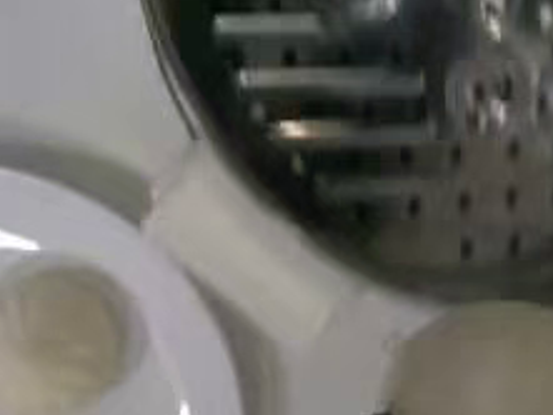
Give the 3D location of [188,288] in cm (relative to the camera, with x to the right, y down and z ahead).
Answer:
(-5.0, 5.0, 52.1)

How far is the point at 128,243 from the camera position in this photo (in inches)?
20.05

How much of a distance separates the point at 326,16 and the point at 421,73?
5.1cm

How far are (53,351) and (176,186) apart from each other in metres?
0.118

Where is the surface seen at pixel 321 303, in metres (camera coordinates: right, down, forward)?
(0.030, 0.061, 0.528)

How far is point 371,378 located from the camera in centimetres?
53.6

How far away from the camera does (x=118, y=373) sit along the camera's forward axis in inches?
20.20

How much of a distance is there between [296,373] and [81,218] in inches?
6.27

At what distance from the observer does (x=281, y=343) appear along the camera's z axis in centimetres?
53.2

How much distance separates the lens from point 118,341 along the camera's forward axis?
51.1 cm

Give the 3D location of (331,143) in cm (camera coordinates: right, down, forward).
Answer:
(2.7, -2.9, 38.5)

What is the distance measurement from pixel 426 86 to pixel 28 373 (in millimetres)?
291

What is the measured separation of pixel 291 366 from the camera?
53.2 centimetres

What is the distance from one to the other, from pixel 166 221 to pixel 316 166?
0.160 meters

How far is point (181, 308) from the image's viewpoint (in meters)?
0.516

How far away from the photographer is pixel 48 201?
498 mm

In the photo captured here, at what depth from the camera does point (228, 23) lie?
1.236 feet
